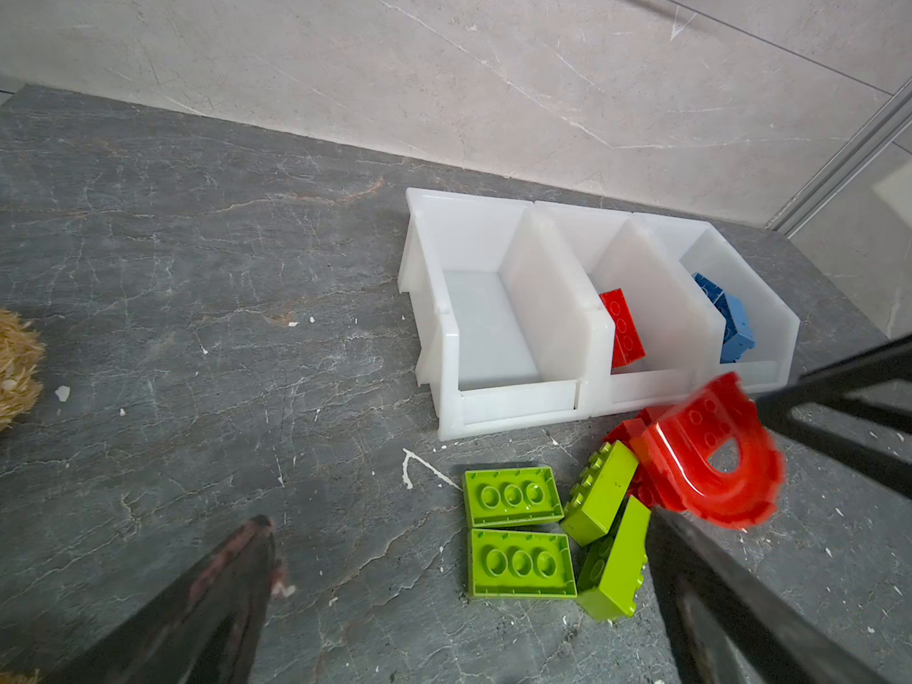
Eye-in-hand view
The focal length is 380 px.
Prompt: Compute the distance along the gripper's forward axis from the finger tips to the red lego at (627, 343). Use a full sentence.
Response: Projected onto the approach axis, the distance from the fingertips to the red lego at (627, 343) comes to 24.2cm.

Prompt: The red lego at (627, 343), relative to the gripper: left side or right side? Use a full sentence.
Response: Compared with the jaws, the red lego at (627, 343) is off to the right.

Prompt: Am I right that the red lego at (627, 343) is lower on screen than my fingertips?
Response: No.

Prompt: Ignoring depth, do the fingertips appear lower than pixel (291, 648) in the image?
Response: No.

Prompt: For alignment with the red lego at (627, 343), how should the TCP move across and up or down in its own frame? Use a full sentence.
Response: In gripper coordinates, pointing the fingers straight at the red lego at (627, 343) calls for a shift of 15.2cm to the right and 8.5cm down.

